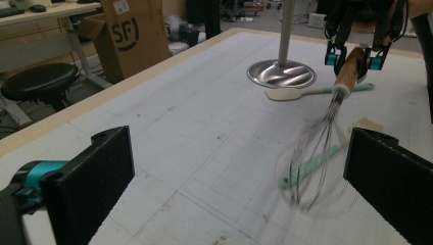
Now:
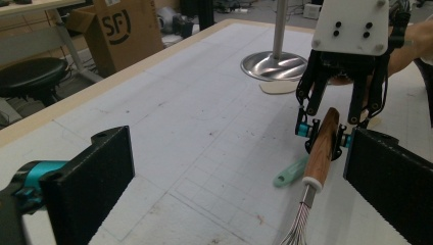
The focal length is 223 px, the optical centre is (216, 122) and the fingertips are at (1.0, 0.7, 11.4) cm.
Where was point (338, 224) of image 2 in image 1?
[340, 224]
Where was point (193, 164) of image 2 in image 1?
[202, 166]
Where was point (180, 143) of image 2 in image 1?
[189, 146]
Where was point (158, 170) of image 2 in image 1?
[169, 171]
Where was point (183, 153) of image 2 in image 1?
[192, 155]
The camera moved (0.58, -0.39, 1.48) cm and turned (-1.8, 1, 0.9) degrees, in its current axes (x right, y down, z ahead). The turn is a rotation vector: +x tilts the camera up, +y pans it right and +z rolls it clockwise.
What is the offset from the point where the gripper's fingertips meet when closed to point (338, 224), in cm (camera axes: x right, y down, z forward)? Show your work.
Same point in image 1: (340, 224)
Lens distortion: small
Without the rotation = (340, 224) rotated by (1.8, -1, -0.9) degrees = (335, 213)
Shift in y = 213 - 224 = -11 px
Pixels from centre = 213 - 122 = 91 px
Depth = (focal length * move down - pixels from centre * move ahead) / shift = (223 * (-0.39) - 91 * 1.48) / (-11) = (-86.97 - 134.68) / (-11) = -221.65 / (-11) = 20.2 cm
Right of the camera: about 11.2 cm
Down from the camera: about 9.4 cm
From the fingertips = (right, down, depth) - fingertips = (11.2, 9.4, 20.2) - (1.0, 0.7, 11.4) = (10.2, 8.7, 8.8) cm
Would the fingertips close on that exact spot? no
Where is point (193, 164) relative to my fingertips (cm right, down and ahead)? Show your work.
Same point in image 1: (202, 166)
Lens distortion: small
Without the rotation = (202, 166) rotated by (1.8, -1, -0.9) degrees = (199, 159)
Shift in x = 199 - 193 = 6 px, too small to triangulate
Depth: about 27.6 cm
Right of the camera = (x - centre x) * depth / focal length = (193 - 216) * 27.6 / 223 = -2.8 cm
Down from the camera = (y - centre y) * depth / focal length = (164 - 122) * 27.6 / 223 = 5.2 cm
From the fingertips = (right, down, depth) - fingertips = (-2.8, 5.2, 27.6) - (1.0, 0.7, 11.4) = (-3.8, 4.5, 16.2) cm
Would the fingertips close on that exact spot? no
